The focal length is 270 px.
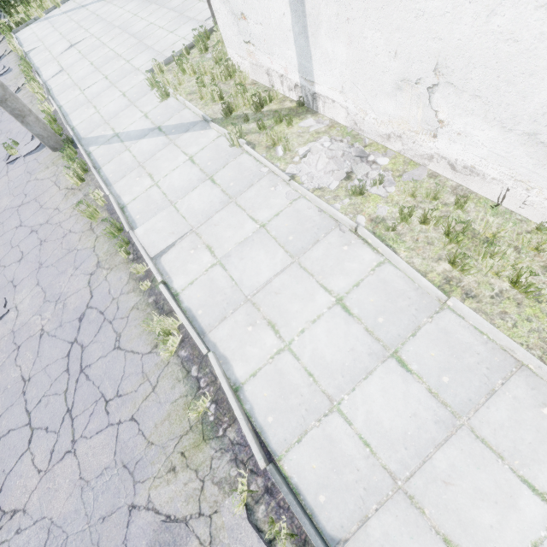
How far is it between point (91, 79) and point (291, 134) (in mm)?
9236

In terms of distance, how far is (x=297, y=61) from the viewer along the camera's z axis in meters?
5.60

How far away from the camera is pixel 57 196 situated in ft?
23.8

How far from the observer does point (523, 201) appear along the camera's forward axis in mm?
3818

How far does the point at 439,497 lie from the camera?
9.40 ft

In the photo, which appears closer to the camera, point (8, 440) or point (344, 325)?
point (344, 325)

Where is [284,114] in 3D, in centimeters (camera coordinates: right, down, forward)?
(25, -371, 640)

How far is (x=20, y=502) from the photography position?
392 centimetres

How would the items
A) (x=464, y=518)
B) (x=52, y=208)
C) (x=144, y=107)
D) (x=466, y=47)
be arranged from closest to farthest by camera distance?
(x=464, y=518) < (x=466, y=47) < (x=52, y=208) < (x=144, y=107)

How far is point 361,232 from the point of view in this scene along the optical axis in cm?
440

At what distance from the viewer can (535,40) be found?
2.70 metres

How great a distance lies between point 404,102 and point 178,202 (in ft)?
15.1

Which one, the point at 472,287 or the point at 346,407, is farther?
the point at 472,287

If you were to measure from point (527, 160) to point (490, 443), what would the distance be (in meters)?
3.40

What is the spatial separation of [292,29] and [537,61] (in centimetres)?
409

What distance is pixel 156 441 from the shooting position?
3.83 meters

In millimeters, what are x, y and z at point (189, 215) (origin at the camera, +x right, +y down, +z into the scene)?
(-1748, -1198, 5680)

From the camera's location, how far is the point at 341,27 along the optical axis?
429 centimetres

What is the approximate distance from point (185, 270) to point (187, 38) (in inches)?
378

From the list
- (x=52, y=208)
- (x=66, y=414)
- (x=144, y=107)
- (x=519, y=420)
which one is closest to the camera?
(x=519, y=420)

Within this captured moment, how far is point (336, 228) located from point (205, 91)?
5.80 m

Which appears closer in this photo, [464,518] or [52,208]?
[464,518]

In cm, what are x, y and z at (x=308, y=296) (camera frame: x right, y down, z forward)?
(54, 35, 423)
